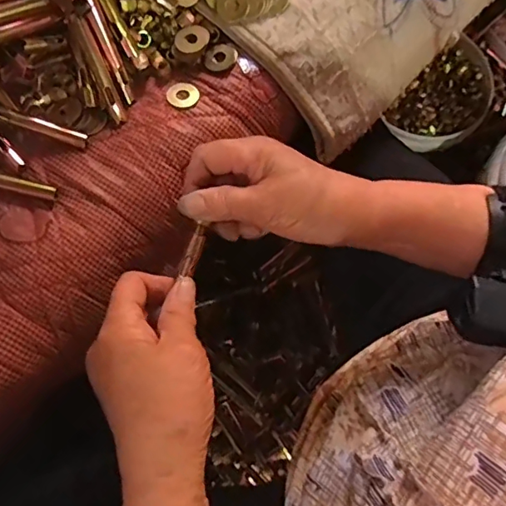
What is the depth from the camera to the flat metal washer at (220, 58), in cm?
38.9
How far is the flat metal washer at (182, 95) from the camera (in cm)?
38.0
